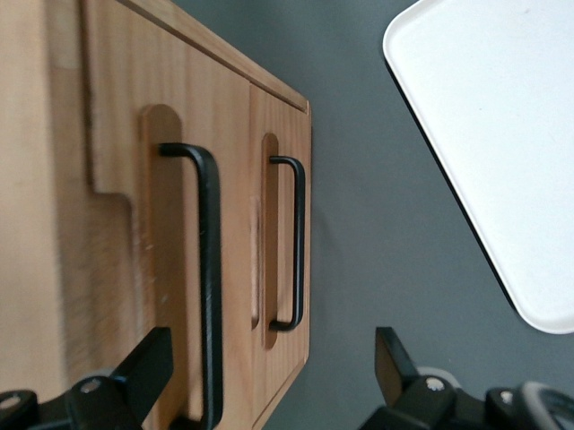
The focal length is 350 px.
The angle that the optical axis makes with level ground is 67 deg.
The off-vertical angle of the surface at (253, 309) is 2 deg.
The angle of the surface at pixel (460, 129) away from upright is 89 deg.
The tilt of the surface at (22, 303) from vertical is 88 deg.
